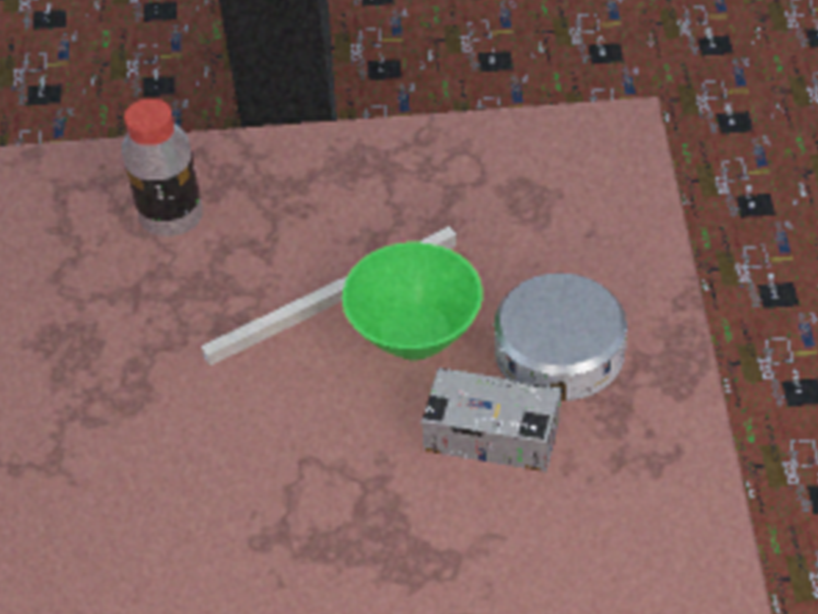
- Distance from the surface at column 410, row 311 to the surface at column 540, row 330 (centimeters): 9.9 centimetres
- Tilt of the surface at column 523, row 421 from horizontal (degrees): 1 degree
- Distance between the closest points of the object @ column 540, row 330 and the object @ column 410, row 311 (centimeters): 1.2 centimetres
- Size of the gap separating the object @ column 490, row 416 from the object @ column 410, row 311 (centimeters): 1.3 centimetres
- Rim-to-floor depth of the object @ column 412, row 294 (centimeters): 3.5 centimetres
